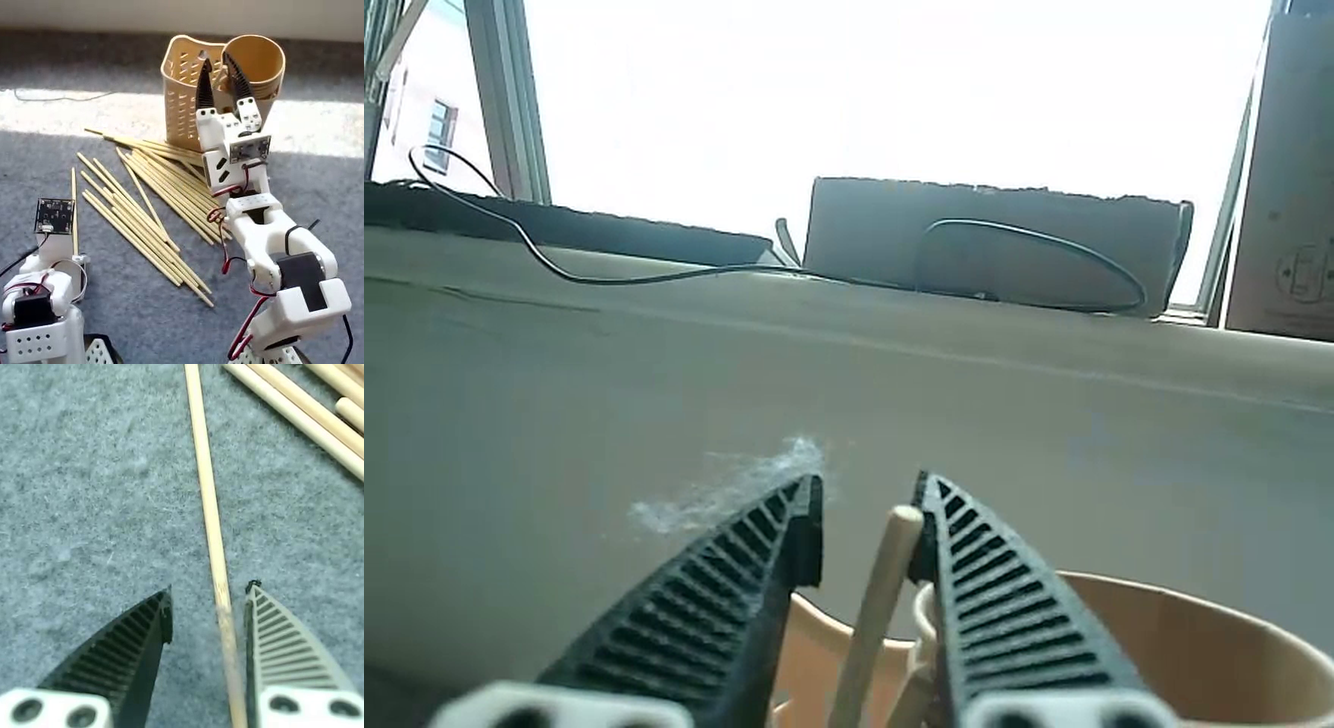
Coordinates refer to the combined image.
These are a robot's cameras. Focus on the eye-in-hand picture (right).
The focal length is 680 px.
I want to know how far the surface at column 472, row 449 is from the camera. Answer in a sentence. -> I'd estimate 41.9 cm.
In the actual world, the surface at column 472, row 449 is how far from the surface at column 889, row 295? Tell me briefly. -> roughly 27.9 cm
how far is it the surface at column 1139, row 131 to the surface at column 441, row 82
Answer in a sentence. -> They're about 71.7 cm apart.
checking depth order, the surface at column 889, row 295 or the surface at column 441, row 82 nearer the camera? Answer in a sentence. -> It looks like the surface at column 889, row 295 is nearer.
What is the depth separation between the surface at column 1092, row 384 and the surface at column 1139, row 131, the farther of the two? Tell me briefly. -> Close to 33.5 cm.
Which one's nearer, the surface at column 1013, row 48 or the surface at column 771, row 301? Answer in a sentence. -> Pretty sure it's the surface at column 771, row 301.
